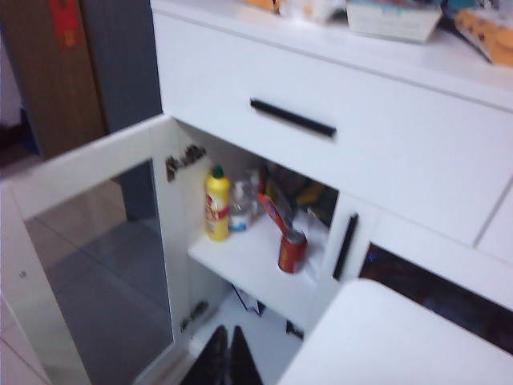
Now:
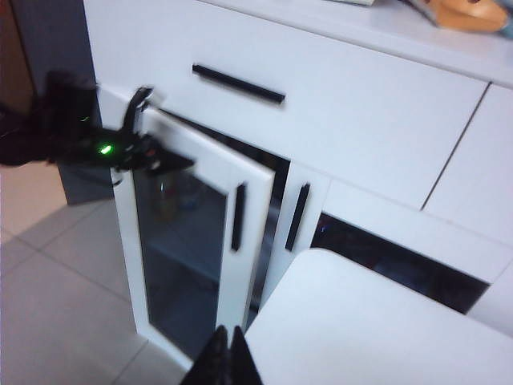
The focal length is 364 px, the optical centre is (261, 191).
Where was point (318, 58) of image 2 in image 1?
[370, 96]
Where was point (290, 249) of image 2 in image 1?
[337, 278]
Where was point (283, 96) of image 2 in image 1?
[334, 130]
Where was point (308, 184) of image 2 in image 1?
[357, 214]
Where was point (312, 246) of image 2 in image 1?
[360, 276]
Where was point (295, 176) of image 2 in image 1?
[344, 206]
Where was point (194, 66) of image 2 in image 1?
[252, 102]
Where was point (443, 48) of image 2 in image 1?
[497, 88]
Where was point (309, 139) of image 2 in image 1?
[358, 170]
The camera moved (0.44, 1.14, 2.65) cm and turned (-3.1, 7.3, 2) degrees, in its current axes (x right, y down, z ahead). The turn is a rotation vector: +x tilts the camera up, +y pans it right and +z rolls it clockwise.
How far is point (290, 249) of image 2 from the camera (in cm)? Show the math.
Same point in image 1: (337, 278)
Lens distortion: small
Corrected for the turn = (337, 278) rotated by (3.1, -7.3, -2) degrees = (292, 254)
Parallax in y = 254 - 249 = 5 px, too small to triangulate
Depth by eye ≈ 65.0 cm
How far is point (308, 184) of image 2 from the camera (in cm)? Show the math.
Same point in image 1: (357, 214)
Lens distortion: small
Corrected for the turn = (357, 214) rotated by (3.1, -7.3, -2) degrees = (309, 191)
Parallax in y = 191 - 184 = 7 px, too small to triangulate
Depth by eye ≈ 56.3 cm
